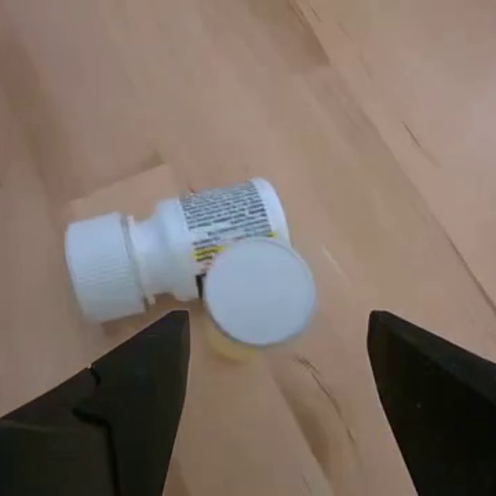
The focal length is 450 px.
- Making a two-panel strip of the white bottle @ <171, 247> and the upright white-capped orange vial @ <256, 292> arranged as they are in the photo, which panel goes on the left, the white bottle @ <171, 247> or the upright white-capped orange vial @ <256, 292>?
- The white bottle
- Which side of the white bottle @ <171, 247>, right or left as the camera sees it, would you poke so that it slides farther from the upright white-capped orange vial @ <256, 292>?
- Right
